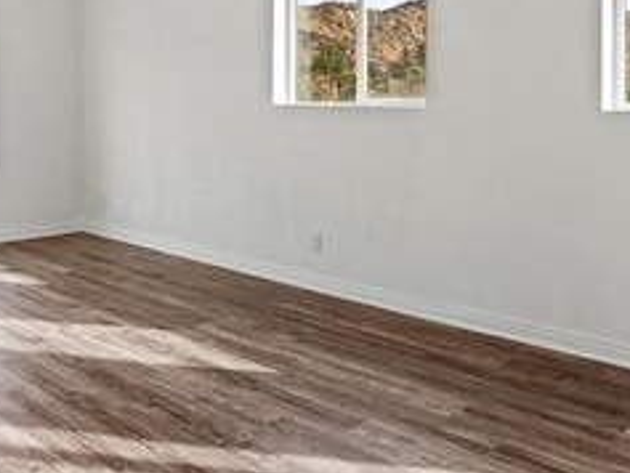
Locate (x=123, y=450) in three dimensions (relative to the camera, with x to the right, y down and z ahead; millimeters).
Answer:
(-632, 687, 2693)

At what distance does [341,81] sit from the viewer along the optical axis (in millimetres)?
4518

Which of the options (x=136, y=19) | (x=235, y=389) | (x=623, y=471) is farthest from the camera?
(x=136, y=19)

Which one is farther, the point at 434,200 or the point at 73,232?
the point at 73,232

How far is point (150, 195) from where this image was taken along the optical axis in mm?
5970

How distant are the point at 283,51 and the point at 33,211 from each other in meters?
2.91

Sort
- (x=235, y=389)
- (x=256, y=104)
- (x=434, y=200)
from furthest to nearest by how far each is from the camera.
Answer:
(x=256, y=104), (x=434, y=200), (x=235, y=389)

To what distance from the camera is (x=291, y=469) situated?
2551 millimetres

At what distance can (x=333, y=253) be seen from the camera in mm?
4588

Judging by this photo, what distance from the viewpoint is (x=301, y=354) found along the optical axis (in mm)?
3590

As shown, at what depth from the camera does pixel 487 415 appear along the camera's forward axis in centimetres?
292

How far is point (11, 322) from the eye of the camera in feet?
13.5

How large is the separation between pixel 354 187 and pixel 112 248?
2.41 m

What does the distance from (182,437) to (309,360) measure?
88 cm

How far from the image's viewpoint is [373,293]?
438 centimetres

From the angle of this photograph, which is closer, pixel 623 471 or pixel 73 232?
pixel 623 471

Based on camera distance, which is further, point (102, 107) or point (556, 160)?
point (102, 107)

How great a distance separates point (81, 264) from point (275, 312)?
73.3 inches

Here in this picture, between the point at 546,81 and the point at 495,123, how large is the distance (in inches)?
13.5

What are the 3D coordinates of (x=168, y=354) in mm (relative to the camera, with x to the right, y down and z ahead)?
(-661, 512, 3606)

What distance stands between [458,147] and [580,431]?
158cm

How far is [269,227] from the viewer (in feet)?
16.3

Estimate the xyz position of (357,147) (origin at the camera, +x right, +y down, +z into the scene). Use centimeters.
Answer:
(25, -54, 436)
